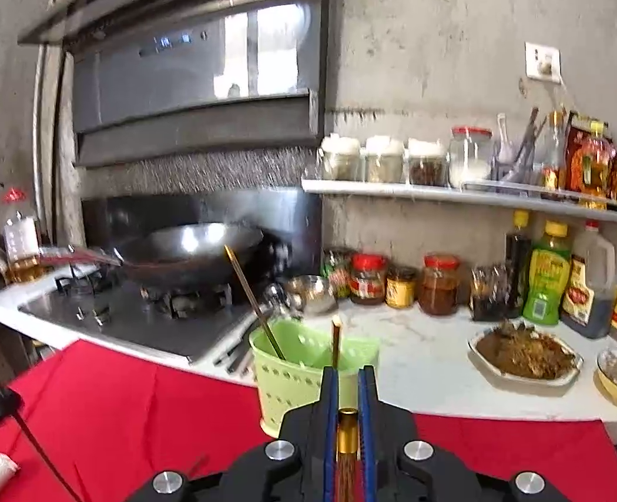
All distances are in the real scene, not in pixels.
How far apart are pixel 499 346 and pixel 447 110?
52.8 cm

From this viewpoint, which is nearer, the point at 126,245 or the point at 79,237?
the point at 126,245

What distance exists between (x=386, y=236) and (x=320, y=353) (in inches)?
19.02

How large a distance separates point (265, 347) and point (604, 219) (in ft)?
2.320

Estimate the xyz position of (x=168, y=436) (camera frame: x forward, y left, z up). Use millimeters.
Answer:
(418, 196, -242)

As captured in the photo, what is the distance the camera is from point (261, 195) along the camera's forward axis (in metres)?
0.936

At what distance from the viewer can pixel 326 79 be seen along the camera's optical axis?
31.15 inches

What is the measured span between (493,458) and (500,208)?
57.8cm

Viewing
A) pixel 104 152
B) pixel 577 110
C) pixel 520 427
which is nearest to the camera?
pixel 520 427

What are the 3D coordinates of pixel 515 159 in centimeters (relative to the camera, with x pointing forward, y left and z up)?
(64.4, -41.8, 19.9)

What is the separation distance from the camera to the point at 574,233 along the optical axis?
2.208 ft

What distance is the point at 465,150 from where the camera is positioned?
667mm

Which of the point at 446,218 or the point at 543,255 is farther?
the point at 446,218

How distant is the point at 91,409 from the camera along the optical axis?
17.93 inches

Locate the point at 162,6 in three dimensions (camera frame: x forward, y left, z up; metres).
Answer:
(0.767, 0.413, 0.673)

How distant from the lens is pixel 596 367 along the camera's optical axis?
514mm

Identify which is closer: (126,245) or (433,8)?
(433,8)

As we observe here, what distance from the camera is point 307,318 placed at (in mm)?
783

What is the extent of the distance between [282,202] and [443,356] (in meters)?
0.544

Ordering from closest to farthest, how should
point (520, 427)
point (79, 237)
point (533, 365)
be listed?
1. point (520, 427)
2. point (533, 365)
3. point (79, 237)

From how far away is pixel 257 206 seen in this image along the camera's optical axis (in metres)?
0.948

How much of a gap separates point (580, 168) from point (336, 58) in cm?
61.3

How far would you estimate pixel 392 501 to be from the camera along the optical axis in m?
0.055
